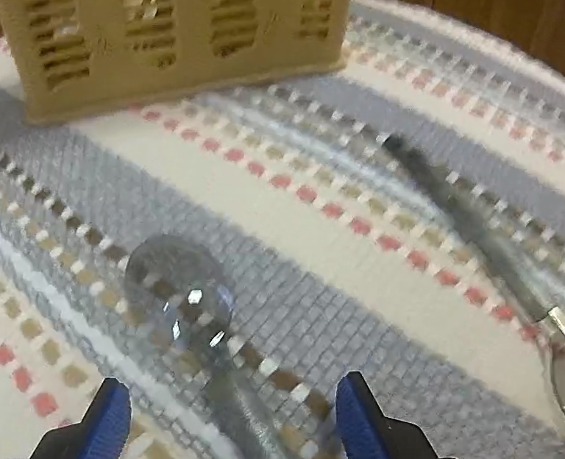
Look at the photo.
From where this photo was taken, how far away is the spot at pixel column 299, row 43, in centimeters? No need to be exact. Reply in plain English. The spot at pixel column 299, row 43 has a depth from the camera of 23 cm.
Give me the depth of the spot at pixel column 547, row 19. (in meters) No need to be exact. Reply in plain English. The spot at pixel column 547, row 19 is at a depth of 0.68 m.
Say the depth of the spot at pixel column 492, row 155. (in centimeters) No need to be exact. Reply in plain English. The camera sees the spot at pixel column 492, row 155 at a depth of 21 cm.
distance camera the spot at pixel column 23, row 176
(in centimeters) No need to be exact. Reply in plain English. The camera is separated from the spot at pixel column 23, row 176 by 18 cm.
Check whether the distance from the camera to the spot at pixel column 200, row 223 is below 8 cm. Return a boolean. False
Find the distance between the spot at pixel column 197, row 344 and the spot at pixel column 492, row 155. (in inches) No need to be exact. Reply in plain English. distance from the spot at pixel column 197, row 344 to the spot at pixel column 492, row 155 is roughly 7 in
